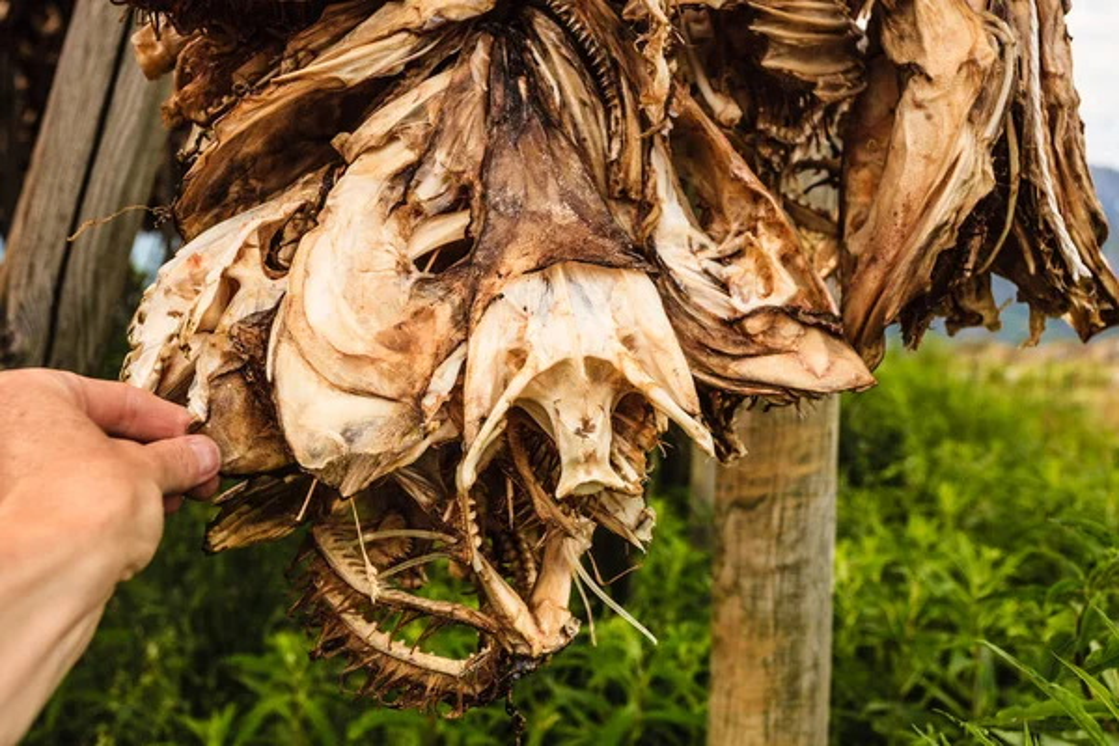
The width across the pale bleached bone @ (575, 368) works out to 110 millimeters.
